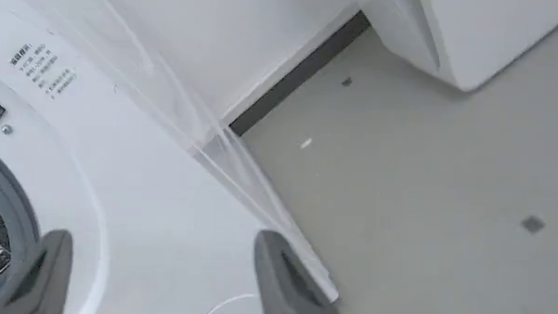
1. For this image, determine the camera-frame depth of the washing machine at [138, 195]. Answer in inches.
16.8 inches
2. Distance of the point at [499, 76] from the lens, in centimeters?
74.1 centimeters
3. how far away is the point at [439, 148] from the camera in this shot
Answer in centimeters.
71.8 centimeters
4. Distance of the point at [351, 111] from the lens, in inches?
34.5 inches
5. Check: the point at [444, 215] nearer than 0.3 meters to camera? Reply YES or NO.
NO
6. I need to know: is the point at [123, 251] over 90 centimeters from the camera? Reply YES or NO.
NO
